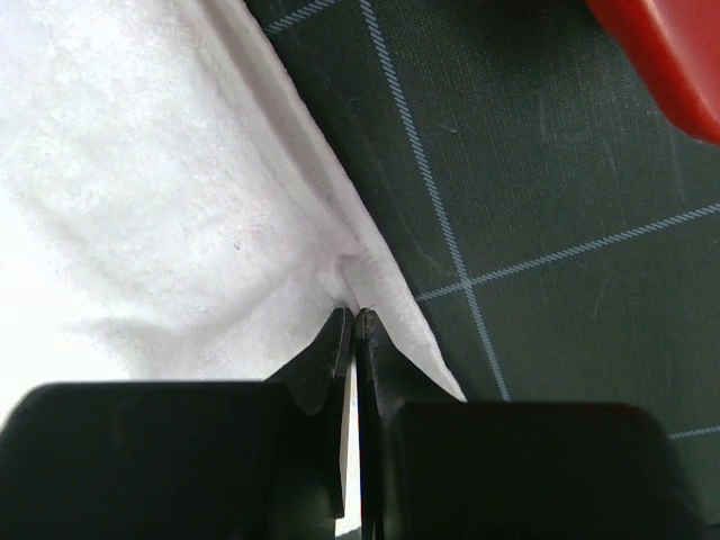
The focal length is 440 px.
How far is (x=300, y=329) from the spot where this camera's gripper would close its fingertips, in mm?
33

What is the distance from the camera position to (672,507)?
0.096 feet

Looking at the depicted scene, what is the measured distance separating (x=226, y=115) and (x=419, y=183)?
0.068 m

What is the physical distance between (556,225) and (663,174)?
0.121 ft

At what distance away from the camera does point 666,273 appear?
163 millimetres

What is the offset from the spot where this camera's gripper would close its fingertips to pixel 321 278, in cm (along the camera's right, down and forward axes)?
(-1.2, -1.5, 1.5)

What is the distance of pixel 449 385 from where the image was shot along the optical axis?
7.41 inches

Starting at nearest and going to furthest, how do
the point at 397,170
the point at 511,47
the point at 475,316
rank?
the point at 511,47 < the point at 397,170 < the point at 475,316

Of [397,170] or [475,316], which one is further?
[475,316]

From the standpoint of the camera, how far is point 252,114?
0.141m

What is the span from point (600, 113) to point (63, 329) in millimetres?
221

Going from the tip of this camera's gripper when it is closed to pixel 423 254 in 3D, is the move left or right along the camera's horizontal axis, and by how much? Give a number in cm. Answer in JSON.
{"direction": "right", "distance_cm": 2.6}

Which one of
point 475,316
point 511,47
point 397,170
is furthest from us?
point 475,316

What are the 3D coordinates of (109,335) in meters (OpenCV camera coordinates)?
(-0.106, 0.028, 0.184)

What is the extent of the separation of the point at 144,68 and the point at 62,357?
0.132m

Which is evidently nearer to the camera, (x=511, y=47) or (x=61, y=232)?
(x=511, y=47)

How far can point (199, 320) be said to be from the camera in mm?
176

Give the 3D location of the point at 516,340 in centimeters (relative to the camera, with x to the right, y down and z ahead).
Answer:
(6.4, 2.9, 18.2)

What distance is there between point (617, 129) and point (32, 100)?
0.192 m

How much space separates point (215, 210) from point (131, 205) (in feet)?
0.104

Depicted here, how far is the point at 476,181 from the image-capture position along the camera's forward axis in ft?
0.505

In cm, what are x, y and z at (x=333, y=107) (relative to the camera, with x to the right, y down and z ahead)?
(-0.9, -5.4, 14.7)

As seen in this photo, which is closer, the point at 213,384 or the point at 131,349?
the point at 213,384

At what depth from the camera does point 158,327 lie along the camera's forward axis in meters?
0.180

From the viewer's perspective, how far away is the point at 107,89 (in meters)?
0.140

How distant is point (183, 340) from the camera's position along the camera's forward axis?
7.19 inches

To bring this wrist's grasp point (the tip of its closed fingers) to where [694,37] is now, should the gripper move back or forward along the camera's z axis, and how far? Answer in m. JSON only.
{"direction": "back", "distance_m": 0.087}
